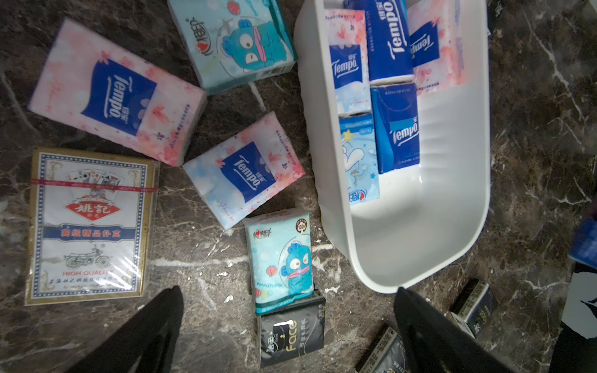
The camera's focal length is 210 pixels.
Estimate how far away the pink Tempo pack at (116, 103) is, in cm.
11.5
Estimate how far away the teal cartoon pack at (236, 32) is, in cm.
14.5
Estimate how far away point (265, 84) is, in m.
0.18
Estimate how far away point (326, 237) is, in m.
0.21
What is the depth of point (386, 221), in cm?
23.7
